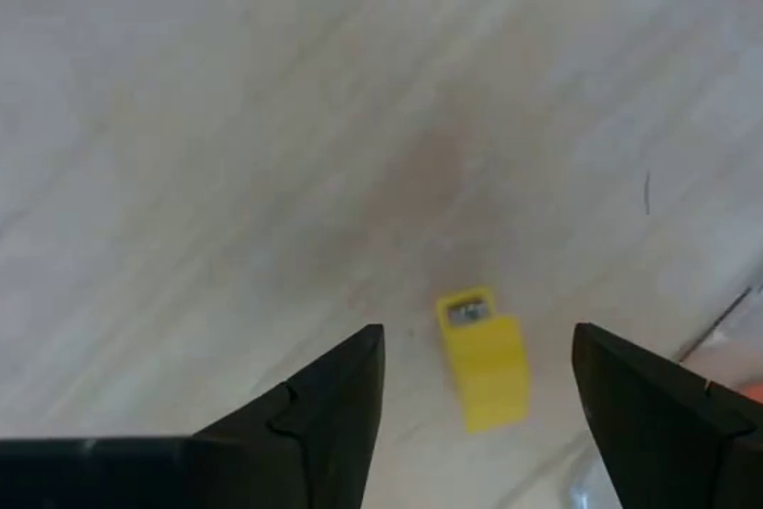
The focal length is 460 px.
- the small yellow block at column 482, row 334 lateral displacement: right 0.4cm
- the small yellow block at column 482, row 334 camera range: 13.4cm
